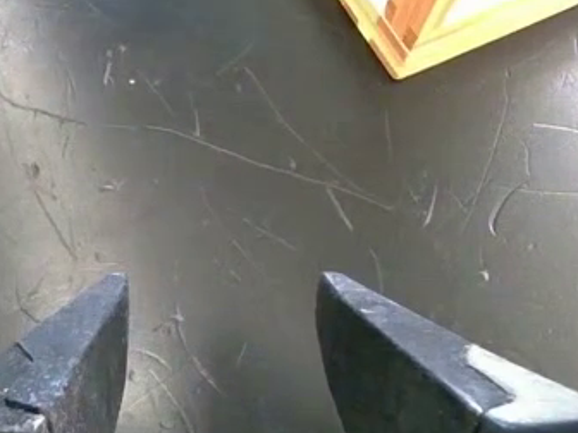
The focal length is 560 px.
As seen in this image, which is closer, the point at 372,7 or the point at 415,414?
the point at 415,414

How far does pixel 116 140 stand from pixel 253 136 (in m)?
0.05

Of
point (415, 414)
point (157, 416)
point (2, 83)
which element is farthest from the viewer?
point (2, 83)

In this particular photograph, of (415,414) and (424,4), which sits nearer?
(415,414)

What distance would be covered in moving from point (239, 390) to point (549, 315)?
103 mm

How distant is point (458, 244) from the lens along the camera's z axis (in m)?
0.20

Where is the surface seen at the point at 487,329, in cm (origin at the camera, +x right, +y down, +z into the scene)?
(6.2, 3.6, 19.5)

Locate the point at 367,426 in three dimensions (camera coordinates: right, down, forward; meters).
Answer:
(0.011, 0.032, 0.089)

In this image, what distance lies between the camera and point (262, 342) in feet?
0.61

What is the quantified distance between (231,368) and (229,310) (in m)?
0.02

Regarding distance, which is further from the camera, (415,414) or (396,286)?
(396,286)

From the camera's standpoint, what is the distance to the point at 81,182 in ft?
0.65

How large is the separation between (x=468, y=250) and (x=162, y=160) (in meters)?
0.11

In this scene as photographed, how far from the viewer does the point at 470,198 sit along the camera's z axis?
0.689 ft

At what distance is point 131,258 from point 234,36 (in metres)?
0.10

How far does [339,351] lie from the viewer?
0.10 m

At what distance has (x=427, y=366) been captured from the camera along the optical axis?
74mm

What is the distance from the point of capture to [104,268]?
0.19m

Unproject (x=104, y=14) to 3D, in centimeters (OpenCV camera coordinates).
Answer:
(-7.6, -8.4, 22.3)

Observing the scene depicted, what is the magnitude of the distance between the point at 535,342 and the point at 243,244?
9.8 centimetres

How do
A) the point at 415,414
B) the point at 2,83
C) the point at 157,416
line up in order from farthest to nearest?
the point at 2,83
the point at 157,416
the point at 415,414

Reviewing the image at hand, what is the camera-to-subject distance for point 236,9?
22.9 cm

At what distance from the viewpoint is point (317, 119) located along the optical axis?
0.706 ft
